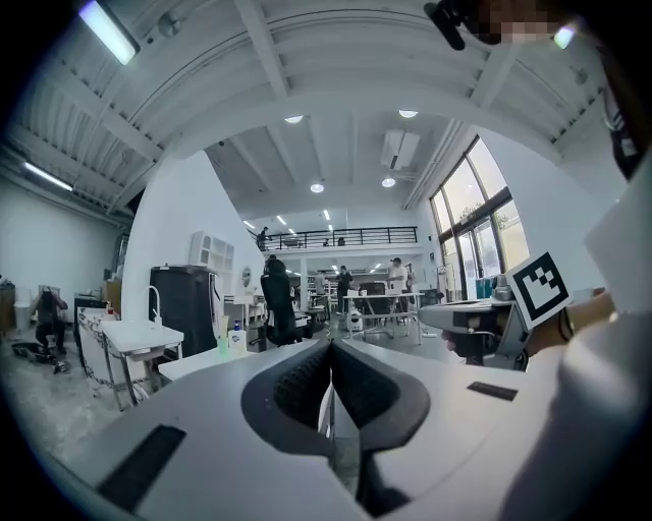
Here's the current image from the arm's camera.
Now determine: point (309, 123) or point (290, 225), which is farther from the camera?
point (290, 225)
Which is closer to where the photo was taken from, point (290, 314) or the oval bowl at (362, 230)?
No oval bowl visible
Any bottle in view? Reply YES or NO.
YES
For the log: distance between point (293, 313) and point (338, 134), in meters? Leave out the unit.
5.95
